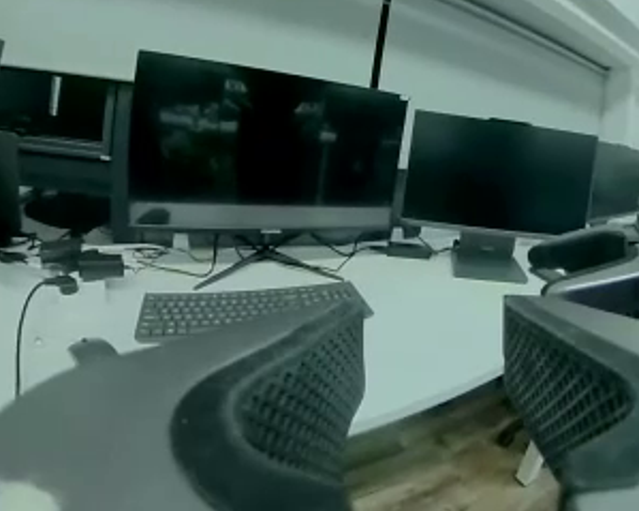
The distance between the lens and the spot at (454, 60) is 44 in.
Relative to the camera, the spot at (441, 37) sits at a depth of 42 in.
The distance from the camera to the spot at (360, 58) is 41 in.
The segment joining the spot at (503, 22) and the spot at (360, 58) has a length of 31 in.
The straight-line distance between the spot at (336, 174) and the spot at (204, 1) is 30 in.
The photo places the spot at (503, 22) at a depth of 41 in.
